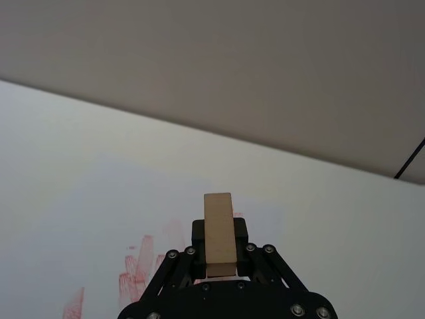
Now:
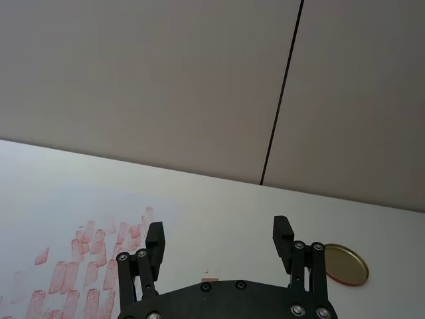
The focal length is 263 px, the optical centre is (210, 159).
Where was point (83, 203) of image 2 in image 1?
[134, 199]
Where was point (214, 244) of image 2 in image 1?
[350, 296]
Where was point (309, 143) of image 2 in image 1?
out of view
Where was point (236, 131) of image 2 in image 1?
[385, 94]
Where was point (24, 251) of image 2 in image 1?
[50, 286]
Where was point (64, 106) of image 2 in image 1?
[103, 40]
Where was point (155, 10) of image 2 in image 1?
out of view
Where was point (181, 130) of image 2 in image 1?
[284, 86]
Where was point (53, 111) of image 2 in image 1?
[89, 49]
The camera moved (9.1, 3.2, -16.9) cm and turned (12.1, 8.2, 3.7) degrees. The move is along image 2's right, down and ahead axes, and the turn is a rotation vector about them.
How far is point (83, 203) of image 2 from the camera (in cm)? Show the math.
Match in image 1: (134, 199)
Lens distortion: small
Corrected for the turn = (134, 199) rotated by (-12.1, -8.2, -3.7) degrees = (90, 270)
Shift in y = 270 − 203 = 67 px
Pixels from centre = 270 − 159 = 111 px
Depth = (focal length × move down − pixels from centre × move ahead) / shift = (263 × 3.2 − 111 × (-16.9)) / 67 = (841.6 − (-1875.9)) / 67 = 2717.5 / 67 = 40.6 cm
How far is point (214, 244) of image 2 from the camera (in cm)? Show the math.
Match in image 1: (350, 296)
Lens distortion: small
Corrected for the turn = (350, 296) rotated by (-12.1, -8.2, -3.7) degrees = (331, 354)
Shift in x = 331 − 214 = 117 px
Pixels from centre = 331 − 210 = 121 px
Depth = (focal length × move right − pixels from centre × move ahead) / shift = (263 × 9.1 − 121 × (-16.9)) / 117 = (2393.3 − (-2044.9)) / 117 = 4438.2 / 117 = 37.9 cm
